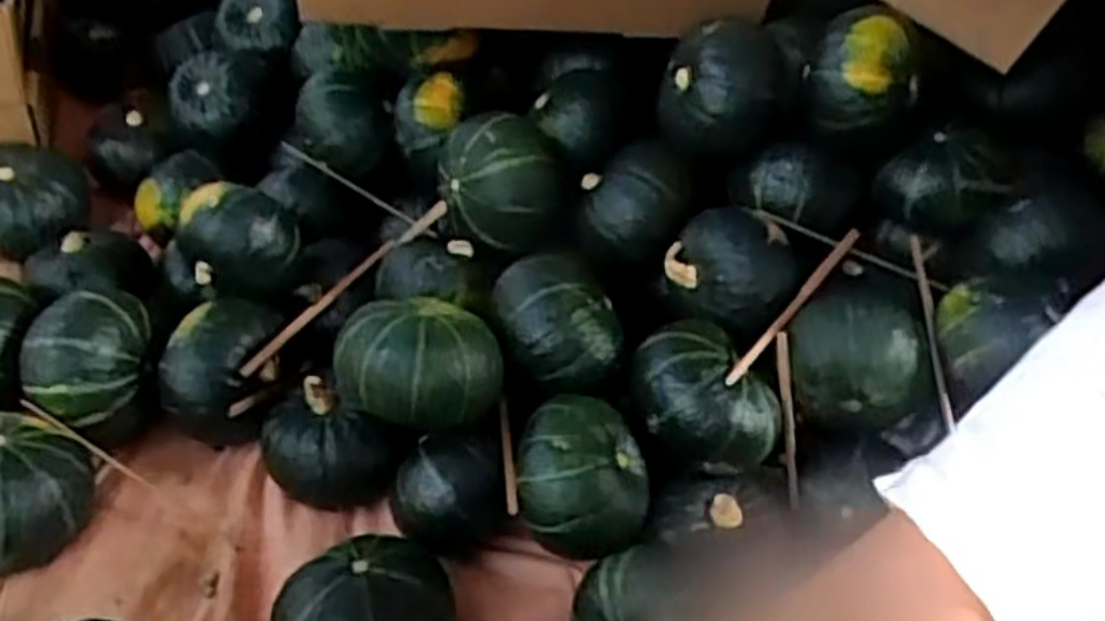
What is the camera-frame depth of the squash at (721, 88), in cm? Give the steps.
Edges: (721, 18), (721, 159)
Physical size across the line of sight ~ 9.4 cm
Size in pixels = 159 - 18 = 141 px
Focal length ~ 970 px
Distance from the camera = focal length * physical size / size in pixels = 970 * 9.4 / 141 = 64.7 cm
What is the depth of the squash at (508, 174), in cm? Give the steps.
Edges: (505, 112), (505, 252)
Physical size across the line of sight ~ 9.6 cm
Size in pixels = 252 - 112 = 140 px
Distance from the camera = focal length * physical size / size in pixels = 970 * 9.6 / 140 = 66.5 cm
